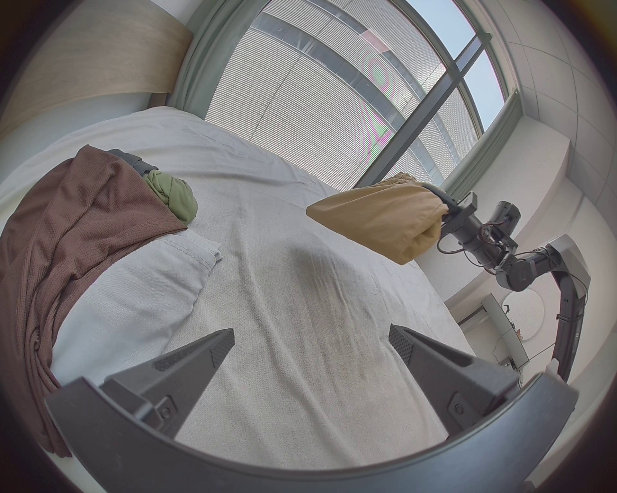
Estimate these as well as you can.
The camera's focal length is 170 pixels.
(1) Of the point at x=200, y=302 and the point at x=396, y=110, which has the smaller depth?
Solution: the point at x=200, y=302
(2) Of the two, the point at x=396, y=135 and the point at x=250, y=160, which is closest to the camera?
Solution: the point at x=250, y=160
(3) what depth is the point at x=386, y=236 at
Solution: about 0.234 meters
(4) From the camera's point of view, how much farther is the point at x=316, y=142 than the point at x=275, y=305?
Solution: about 0.842 meters
